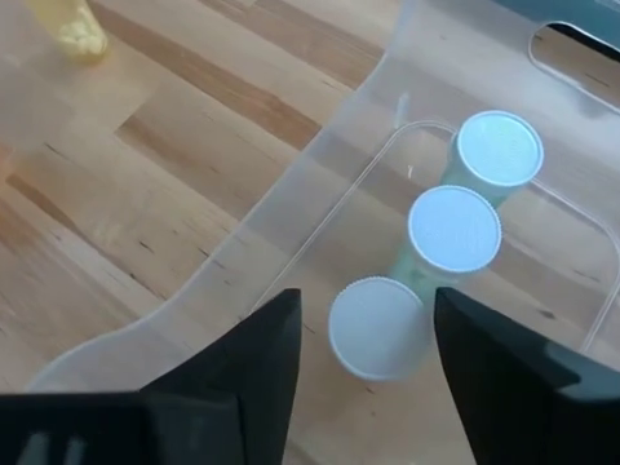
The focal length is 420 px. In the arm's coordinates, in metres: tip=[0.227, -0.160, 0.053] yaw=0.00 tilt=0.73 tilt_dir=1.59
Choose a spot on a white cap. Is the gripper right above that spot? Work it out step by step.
White cap: at (379, 318)
Spot straight below the gripper: (377, 303)
Gap right in the image: about -0.001 m
Gap up in the image: about -0.006 m
Image right, in the arm's axes = (cos(yaw), sin(yaw)) = (cos(0.00), sin(0.00)) = (1.000, 0.000)
Image up, in the arm's axes = (-sin(yaw), cos(yaw)) = (0.000, 1.000)
Move = gap right * image right + gap up * image up = -0.001 * (1.000, 0.000) + (-0.006) * (0.000, 1.000) = (-0.001, -0.006) m
Target = tip + move = (0.227, -0.160) + (-0.001, -0.006) = (0.226, -0.166) m
Length of the move = sqrt((-0.001)^2 + (-0.006)^2) = 0.006 m
Lined up (within 0.02 m)? 0.006 < 0.02, so yes
